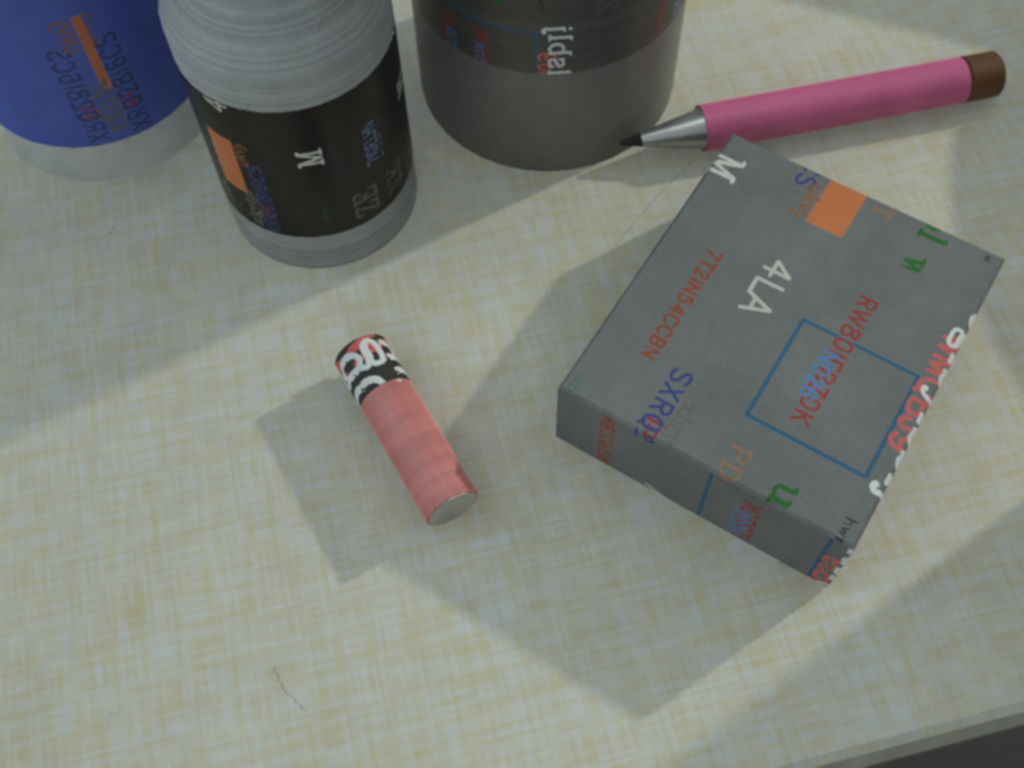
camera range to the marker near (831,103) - 33.3 cm
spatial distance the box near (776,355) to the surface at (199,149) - 17.7 cm
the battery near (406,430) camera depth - 28.5 cm
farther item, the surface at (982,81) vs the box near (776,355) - the surface at (982,81)
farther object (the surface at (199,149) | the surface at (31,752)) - the surface at (199,149)
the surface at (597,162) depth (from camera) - 33.9 cm
